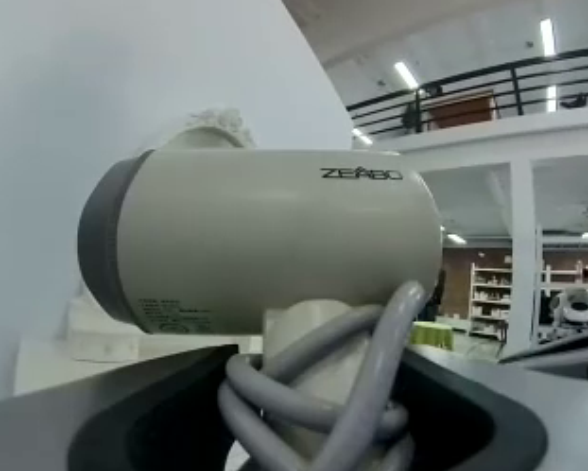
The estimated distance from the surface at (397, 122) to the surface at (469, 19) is 2.37 meters.
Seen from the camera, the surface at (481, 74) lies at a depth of 2.87 meters.
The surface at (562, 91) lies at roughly 2.47 meters from the camera.
